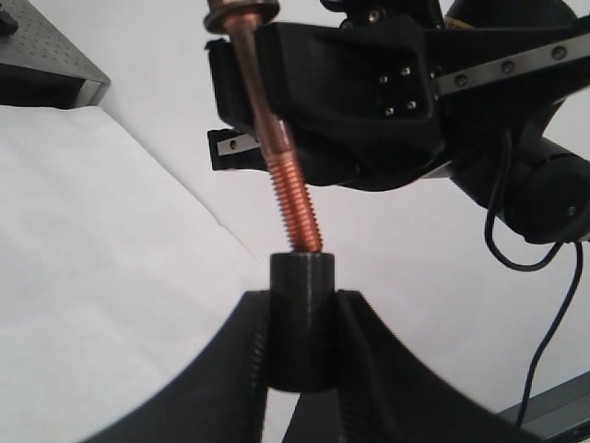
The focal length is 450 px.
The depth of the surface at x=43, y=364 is 0.411 m.
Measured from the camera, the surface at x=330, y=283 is 0.113 m away.
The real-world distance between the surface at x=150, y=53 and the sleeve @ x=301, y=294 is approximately 0.837 m.
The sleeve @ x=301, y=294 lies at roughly 0.108 m from the camera.
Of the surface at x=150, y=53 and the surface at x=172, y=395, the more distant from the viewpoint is the surface at x=150, y=53.
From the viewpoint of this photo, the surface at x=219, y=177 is 0.836 m away.
